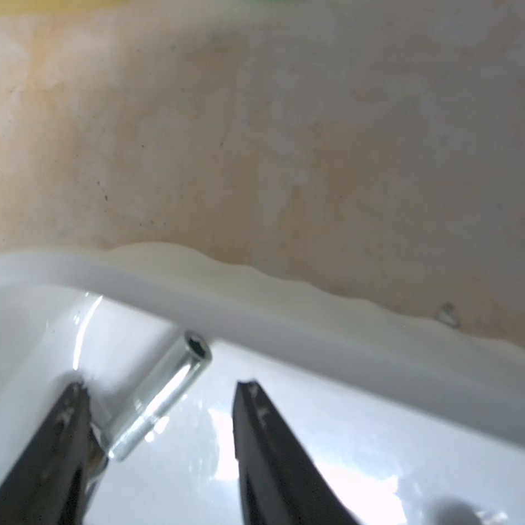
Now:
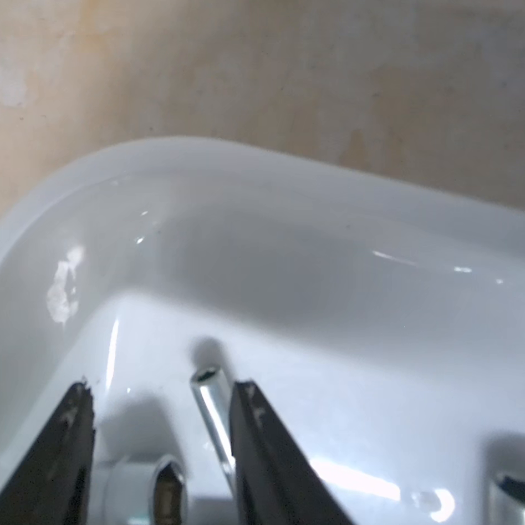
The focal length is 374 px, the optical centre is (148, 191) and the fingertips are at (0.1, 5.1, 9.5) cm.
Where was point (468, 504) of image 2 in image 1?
out of view
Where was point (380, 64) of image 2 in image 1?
[317, 118]
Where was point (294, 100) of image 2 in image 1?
[234, 155]
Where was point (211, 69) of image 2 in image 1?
[153, 123]
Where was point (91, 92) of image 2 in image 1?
[41, 146]
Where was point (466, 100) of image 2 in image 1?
[405, 156]
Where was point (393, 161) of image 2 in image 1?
[334, 217]
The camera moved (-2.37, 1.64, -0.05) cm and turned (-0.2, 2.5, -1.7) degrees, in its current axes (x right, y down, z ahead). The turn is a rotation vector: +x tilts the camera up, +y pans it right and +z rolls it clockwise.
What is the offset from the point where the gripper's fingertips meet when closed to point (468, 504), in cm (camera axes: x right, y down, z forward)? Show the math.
In image 1: out of view, so can't triangulate
Depth by eye ≈ 10.7 cm
Right of the camera ≈ 9.1 cm
Down from the camera ≈ 8.4 cm
From the fingertips = (right, down, depth) − fingertips = (9.1, 8.4, 10.7) − (0.1, 5.1, 9.5) = (9.0, 3.3, 1.2) cm
Would the fingertips close on that exact spot? no
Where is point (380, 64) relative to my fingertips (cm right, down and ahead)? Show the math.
In image 1: (317, 118)
Lens distortion: small
With the camera's turn undone = (317, 118) rotated by (0.2, -2.5, 1.7) degrees = (300, 123)
Disparity in x = 300 − 380 = -80 px
Pixels from centre = 300 − 148 = 152 px
Depth = (focal length × move right − pixels from centre × move ahead) ÷ disparity = (374 × (-2.37) − 152 × (-0.05)) ÷ (-80) = (-886.38 − (-7.6)) ÷ (-80) = -878.78 ÷ (-80) = 11.0 cm
Right of the camera ≈ 6.8 cm
Down from the camera ≈ -3.5 cm
From the fingertips = (right, down, depth) − fingertips = (6.8, -3.5, 11.0) − (0.1, 5.1, 9.5) = (6.7, -8.6, 1.5) cm
Would the fingertips close on that exact spot? no
